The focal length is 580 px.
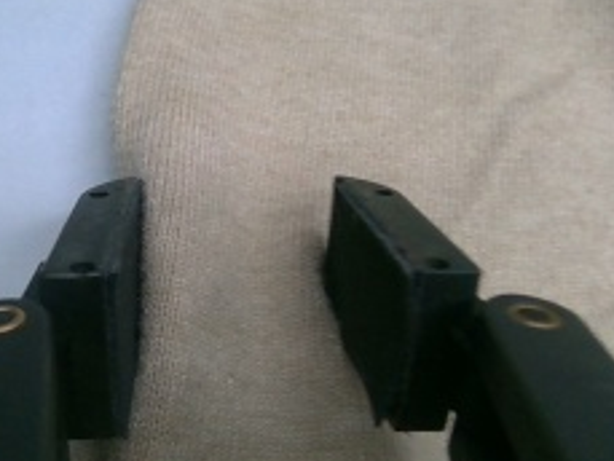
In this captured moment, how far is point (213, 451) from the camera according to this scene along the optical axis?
0.089 meters

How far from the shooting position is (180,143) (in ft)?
0.370

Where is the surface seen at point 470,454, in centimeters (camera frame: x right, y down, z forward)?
(2.1, 2.9, 7.7)

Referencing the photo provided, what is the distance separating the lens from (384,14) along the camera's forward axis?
15.4cm

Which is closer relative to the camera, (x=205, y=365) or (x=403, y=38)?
(x=205, y=365)

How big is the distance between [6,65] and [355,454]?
0.111m

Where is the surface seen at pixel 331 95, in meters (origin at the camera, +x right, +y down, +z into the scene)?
(0.005, -0.031, 0.139)

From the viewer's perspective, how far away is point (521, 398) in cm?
6.4

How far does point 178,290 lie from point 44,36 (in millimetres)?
78

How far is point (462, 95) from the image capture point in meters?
0.147

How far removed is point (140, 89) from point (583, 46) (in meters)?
0.112

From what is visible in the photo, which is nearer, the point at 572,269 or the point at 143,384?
the point at 143,384

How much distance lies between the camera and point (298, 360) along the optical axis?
0.328 feet

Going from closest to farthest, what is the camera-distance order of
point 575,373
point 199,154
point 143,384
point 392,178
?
point 575,373, point 143,384, point 199,154, point 392,178

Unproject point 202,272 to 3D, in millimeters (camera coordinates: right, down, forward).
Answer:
(-18, 7, 100)

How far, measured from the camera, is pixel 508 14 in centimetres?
16.4

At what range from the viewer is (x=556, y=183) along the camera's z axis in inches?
5.51

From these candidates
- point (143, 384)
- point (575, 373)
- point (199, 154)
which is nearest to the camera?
point (575, 373)

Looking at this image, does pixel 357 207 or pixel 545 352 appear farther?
pixel 357 207

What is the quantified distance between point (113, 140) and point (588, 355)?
0.307 ft

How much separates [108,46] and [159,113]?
0.026m

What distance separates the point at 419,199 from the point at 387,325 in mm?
48

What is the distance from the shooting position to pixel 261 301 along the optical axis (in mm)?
104
